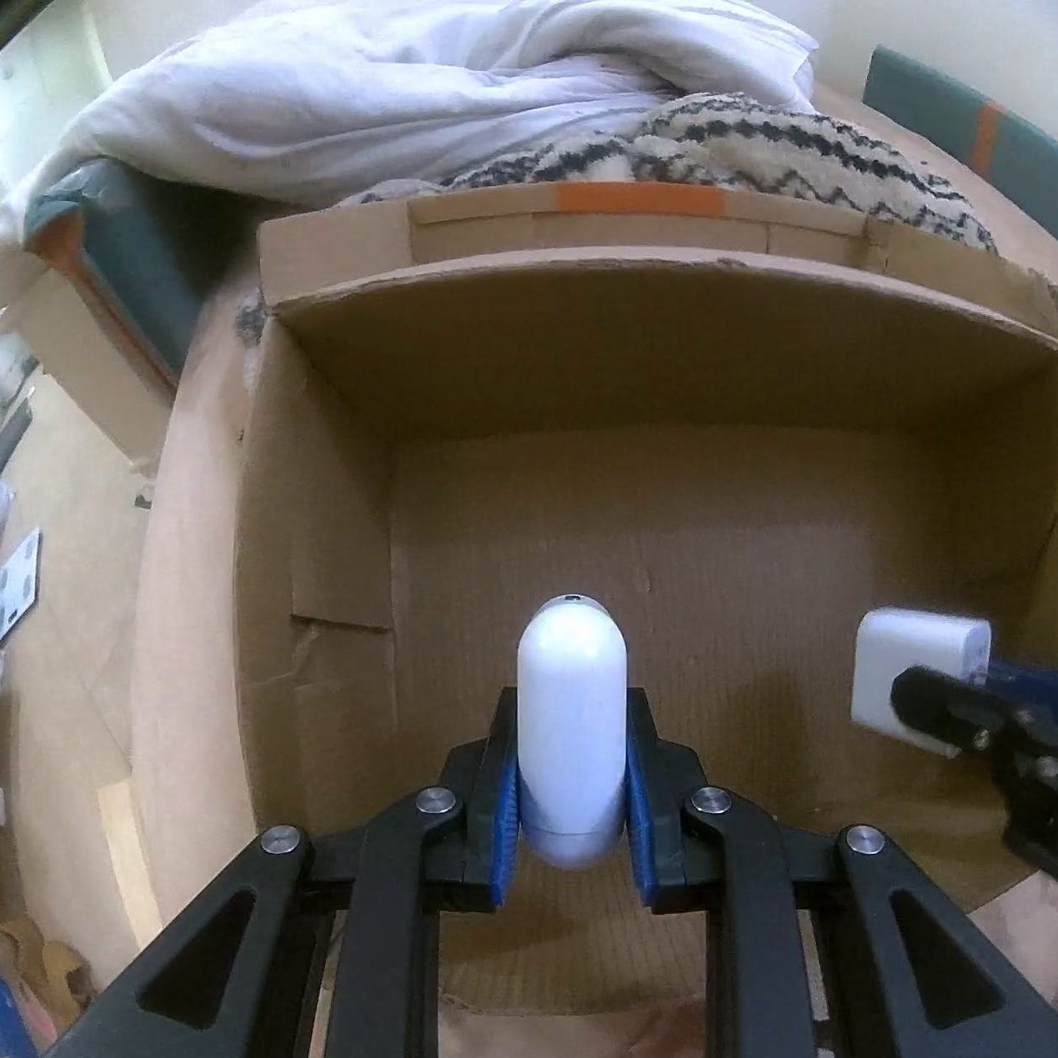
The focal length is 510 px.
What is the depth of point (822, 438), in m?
0.214
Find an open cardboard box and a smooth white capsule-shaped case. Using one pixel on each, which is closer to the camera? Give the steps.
Open cardboard box: pixel (661, 334), depth ≈ 14.3 cm
Smooth white capsule-shaped case: pixel (574, 718), depth ≈ 8.6 cm
Comparison: 8.6 < 14.3
Answer: smooth white capsule-shaped case
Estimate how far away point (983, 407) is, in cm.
17.3
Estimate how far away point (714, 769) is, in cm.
19.0
